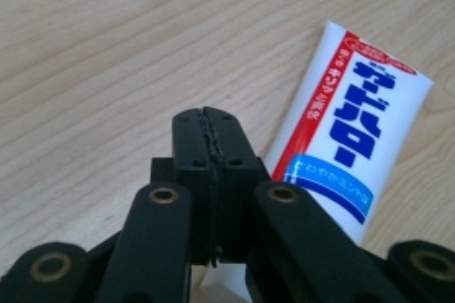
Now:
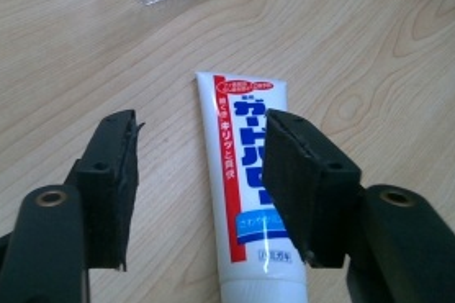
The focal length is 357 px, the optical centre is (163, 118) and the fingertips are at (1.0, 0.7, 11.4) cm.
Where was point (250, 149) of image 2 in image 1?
[353, 108]
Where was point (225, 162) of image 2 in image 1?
[313, 102]
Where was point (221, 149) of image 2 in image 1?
[316, 89]
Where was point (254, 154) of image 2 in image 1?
[354, 114]
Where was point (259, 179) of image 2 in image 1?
[347, 138]
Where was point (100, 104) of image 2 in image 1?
[151, 46]
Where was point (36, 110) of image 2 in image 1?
[73, 47]
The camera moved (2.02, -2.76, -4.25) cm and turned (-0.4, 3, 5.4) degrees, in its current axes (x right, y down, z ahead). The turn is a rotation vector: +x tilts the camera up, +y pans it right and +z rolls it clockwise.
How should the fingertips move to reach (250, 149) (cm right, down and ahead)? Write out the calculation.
Match in image 1: (353, 108)
Lens distortion: small
Corrected for the turn = (353, 108) rotated by (0.4, -3, -5.4) degrees = (328, 89)
Parallax in x = 328 − 250 = 78 px
Pixels from centre = 328 − 163 = 165 px
Depth = (focal length × move right − pixels from centre × move ahead) / parallax = (357 × 2.02 − 165 × (-4.25)) / 78 = (721.14 − (-701.25)) / 78 = 1422.39 / 78 = 18.2 cm
Right of the camera = (x − centre x) × depth / focal length = (250 − 163) × 18.2 / 357 = 4.4 cm
Down from the camera = (y − centre y) × depth / focal length = (149 − 118) × 18.2 / 357 = 1.6 cm
Offset = (right, down, depth) − fingertips = (4.4, 1.6, 18.2) − (1.0, 0.7, 11.4) = (3.4, 0.9, 6.8) cm
Between the fingers? no
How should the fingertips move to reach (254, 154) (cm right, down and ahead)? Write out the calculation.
Match in image 1: (354, 114)
Lens distortion: small
Corrected for the turn = (354, 114) rotated by (0.4, -3, -5.4) degrees = (329, 95)
Parallax in x = 329 − 254 = 75 px
Pixels from centre = 329 − 163 = 166 px
Depth = (focal length × move right − pixels from centre × move ahead) / parallax = (357 × 2.02 − 166 × (-4.25)) / 75 = (721.14 − (-705.5)) / 75 = 1426.64 / 75 = 19.0 cm
Right of the camera = (x − centre x) × depth / focal length = (254 − 163) × 19.0 / 357 = 4.8 cm
Down from the camera = (y − centre y) × depth / focal length = (154 − 118) × 19.0 / 357 = 1.9 cm
Offset = (right, down, depth) − fingertips = (4.8, 1.9, 19.0) − (1.0, 0.7, 11.4) = (3.8, 1.2, 7.6) cm
Between the fingers? no
